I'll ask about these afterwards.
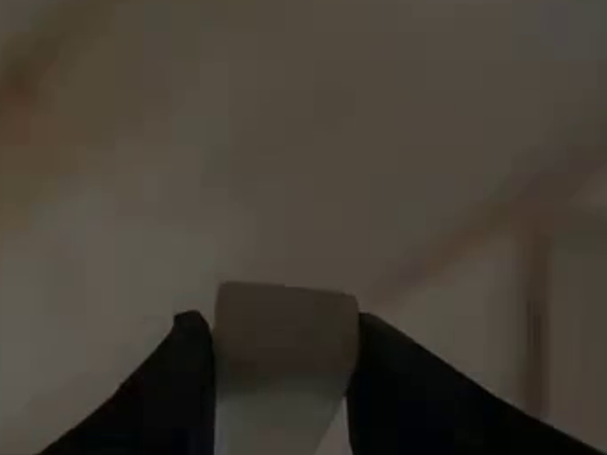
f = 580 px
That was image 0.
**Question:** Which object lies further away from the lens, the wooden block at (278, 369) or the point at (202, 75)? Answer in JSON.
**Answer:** {"answer": "point at (202, 75)"}

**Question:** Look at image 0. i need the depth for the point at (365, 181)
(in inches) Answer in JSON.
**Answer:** {"answer_in": 7.3}

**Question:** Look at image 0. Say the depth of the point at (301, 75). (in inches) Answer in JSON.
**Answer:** {"answer_in": 6.8}

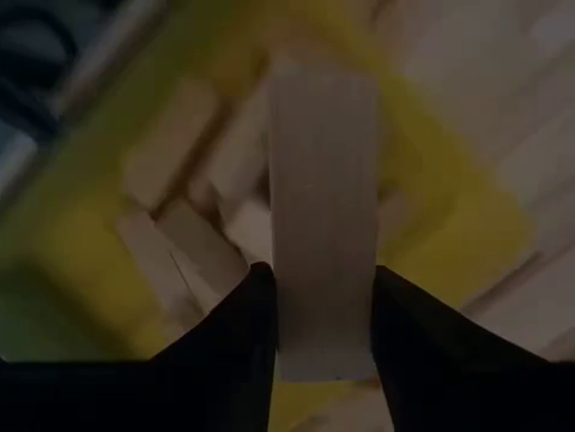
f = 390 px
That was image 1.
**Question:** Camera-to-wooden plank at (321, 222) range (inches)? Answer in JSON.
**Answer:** {"answer_in": 3.8}

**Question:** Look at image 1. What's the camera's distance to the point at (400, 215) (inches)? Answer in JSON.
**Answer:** {"answer_in": 8.4}

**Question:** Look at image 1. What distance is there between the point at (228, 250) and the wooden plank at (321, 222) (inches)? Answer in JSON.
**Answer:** {"answer_in": 5.6}

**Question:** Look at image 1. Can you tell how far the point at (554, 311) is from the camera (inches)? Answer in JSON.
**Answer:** {"answer_in": 9.5}

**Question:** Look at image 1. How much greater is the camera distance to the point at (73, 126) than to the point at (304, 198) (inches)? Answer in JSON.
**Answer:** {"answer_in": 4.7}

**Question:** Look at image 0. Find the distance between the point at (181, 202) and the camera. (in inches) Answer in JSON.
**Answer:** {"answer_in": 7.2}

